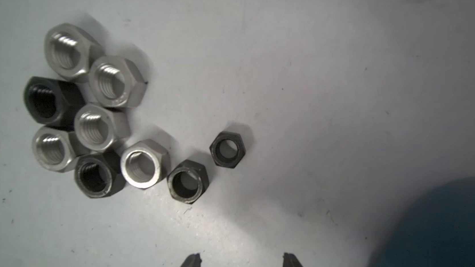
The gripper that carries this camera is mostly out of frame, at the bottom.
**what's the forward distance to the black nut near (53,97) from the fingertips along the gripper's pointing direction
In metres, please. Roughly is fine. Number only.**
0.05

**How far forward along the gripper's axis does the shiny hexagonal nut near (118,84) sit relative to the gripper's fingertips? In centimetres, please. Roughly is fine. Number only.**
5

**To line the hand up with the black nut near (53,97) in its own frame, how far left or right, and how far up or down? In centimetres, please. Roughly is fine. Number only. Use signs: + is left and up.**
[11, 7]

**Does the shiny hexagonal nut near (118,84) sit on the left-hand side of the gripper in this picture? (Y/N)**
Y

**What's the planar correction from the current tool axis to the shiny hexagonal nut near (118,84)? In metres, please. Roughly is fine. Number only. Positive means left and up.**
[0.07, 0.07]

